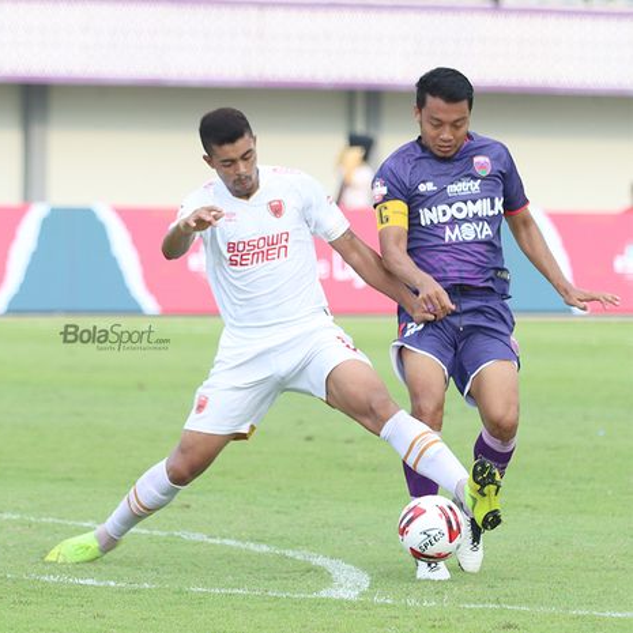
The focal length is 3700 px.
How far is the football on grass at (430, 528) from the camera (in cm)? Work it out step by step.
Opposite edges: (430, 495), (430, 562)
Real size ≈ 28.8 cm
Size in pixels = 562 - 495 = 67 px
Distance from the camera = focal length * real size / size in pixels = 3700 * 28.8 / 67 = 1590.4 cm
